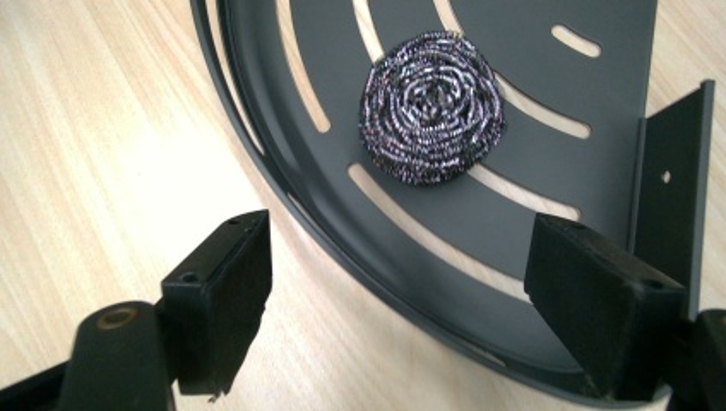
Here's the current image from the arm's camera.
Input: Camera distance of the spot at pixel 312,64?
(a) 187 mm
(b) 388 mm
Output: (a)
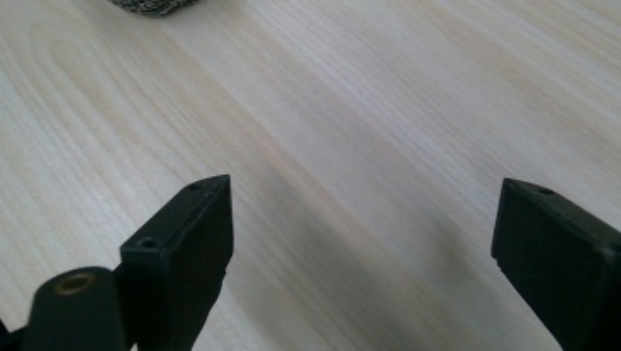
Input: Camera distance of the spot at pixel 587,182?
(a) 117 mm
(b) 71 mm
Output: (a)
